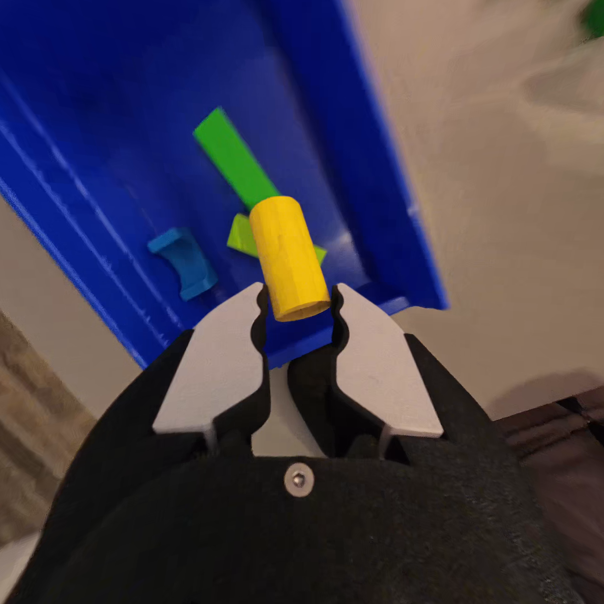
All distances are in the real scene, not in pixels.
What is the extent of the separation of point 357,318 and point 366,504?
0.06 m

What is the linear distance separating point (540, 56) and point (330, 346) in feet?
1.00

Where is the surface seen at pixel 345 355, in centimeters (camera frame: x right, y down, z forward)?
(1.4, 1.8, 8.3)

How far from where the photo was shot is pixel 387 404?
6.8 cm

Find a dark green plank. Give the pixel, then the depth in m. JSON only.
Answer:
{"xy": [233, 163], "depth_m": 0.218}

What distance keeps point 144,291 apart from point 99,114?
0.16 m

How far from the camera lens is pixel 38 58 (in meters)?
0.17

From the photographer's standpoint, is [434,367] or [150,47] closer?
[434,367]

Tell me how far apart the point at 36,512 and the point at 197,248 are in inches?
88.18

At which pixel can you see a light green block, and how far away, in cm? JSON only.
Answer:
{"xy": [240, 237], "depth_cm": 23.8}

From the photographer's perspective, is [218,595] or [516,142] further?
[516,142]

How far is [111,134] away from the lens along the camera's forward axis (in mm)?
226

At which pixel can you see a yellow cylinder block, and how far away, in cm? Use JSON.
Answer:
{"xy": [287, 258], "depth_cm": 12.4}

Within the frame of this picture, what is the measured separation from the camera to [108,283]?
7.26 inches

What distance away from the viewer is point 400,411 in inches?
2.63

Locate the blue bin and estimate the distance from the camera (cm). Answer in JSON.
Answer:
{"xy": [376, 163], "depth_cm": 16.1}

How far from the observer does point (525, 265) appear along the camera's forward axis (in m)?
0.26

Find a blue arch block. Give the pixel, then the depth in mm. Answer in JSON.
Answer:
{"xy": [184, 261], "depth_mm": 248}

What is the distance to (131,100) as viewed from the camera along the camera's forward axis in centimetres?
21.8

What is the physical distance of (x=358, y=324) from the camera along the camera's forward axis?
0.10 metres

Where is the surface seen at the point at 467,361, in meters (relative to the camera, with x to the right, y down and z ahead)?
(0.194, 0.070, 0.297)

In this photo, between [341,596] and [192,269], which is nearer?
[341,596]
